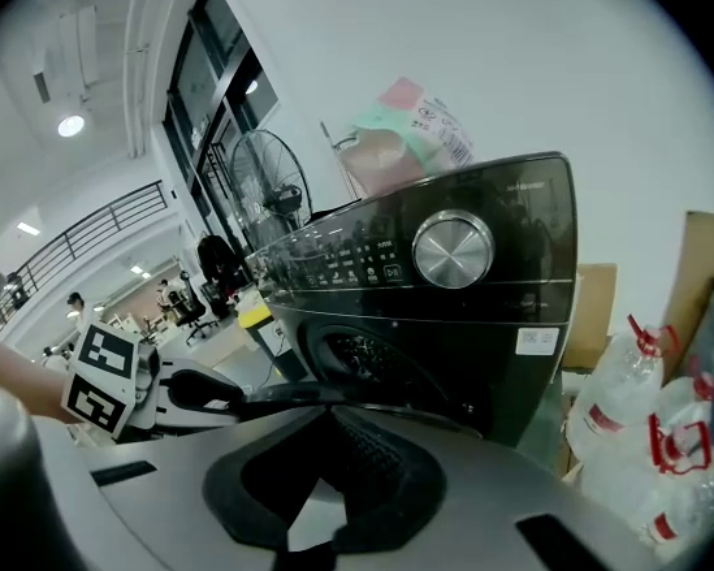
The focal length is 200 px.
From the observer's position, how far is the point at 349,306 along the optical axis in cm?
27.2

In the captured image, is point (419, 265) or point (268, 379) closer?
point (419, 265)

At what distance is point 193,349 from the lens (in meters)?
2.347

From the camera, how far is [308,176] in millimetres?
1102

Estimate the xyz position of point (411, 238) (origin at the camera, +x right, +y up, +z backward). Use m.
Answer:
(0.051, 0.043, -0.180)

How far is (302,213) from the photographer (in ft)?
3.850

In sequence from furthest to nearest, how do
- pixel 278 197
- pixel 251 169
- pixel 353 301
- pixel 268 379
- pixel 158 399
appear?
pixel 251 169 → pixel 268 379 → pixel 278 197 → pixel 353 301 → pixel 158 399

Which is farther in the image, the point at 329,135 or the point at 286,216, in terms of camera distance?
the point at 286,216

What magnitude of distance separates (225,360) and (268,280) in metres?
1.935

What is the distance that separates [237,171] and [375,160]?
8.519ft

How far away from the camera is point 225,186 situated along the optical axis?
7.187 ft

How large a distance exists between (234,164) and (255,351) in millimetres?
2183

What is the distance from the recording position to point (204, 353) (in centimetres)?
205.5

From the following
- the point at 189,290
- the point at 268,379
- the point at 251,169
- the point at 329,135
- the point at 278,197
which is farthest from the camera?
the point at 189,290

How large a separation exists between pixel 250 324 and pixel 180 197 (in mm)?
4080

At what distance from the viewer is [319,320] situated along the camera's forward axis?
0.345 m

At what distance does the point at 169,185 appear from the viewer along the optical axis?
2.879 meters

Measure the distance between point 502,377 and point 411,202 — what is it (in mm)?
208

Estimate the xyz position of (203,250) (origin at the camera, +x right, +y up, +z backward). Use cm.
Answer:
(-241.0, 62.8, -257.2)

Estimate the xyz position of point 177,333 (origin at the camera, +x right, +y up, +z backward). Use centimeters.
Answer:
(-372.1, -91.8, -300.9)

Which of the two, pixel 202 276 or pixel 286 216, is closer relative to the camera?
pixel 286 216

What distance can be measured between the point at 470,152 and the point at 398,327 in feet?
0.694

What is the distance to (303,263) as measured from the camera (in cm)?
28.8
